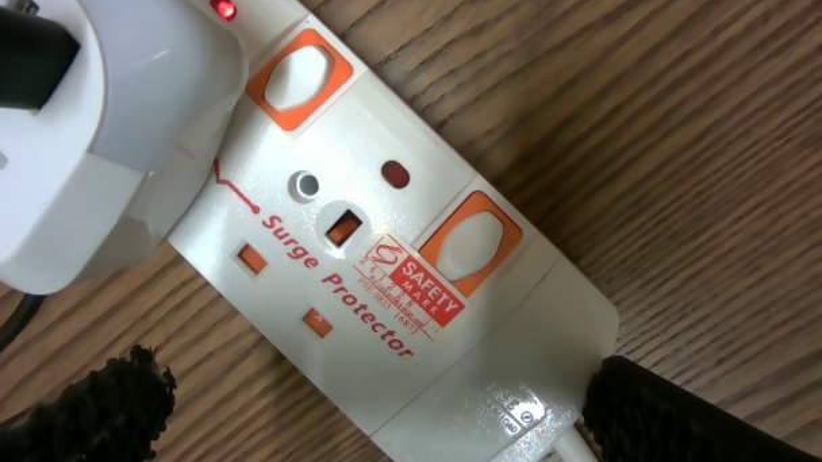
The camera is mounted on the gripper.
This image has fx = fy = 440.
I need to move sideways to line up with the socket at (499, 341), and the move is 26 mm right.
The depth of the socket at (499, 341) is 99 mm.
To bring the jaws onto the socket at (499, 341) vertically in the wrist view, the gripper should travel 4 mm up.
